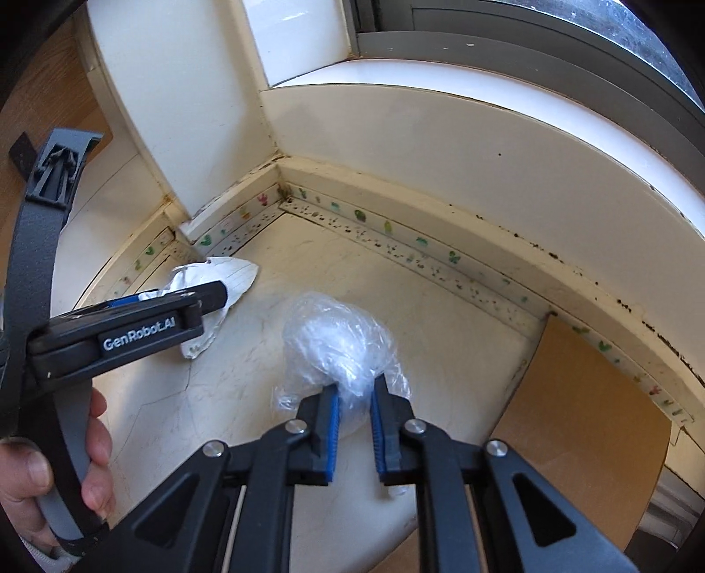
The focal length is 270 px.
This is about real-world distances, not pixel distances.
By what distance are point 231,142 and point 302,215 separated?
9.3 centimetres

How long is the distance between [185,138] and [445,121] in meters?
0.182

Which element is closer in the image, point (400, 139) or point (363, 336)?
point (363, 336)

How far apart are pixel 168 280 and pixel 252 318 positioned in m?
0.122

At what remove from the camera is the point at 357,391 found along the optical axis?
9.9cm

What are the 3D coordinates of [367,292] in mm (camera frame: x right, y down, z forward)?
(9, -7, 176)

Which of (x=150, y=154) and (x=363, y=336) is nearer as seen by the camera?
(x=363, y=336)

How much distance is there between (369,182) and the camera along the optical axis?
0.177m

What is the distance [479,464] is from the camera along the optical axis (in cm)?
6.3

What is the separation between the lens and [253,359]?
0.531 ft

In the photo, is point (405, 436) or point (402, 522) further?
point (402, 522)

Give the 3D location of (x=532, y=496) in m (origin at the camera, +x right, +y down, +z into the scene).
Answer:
(0.049, 0.053, 0.047)

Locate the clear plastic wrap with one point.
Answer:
(339,343)

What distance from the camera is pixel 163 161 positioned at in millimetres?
145

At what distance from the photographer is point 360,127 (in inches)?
5.82

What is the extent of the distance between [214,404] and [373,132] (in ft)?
0.655

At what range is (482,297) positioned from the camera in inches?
6.24

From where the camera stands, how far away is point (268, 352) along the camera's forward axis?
0.163 meters
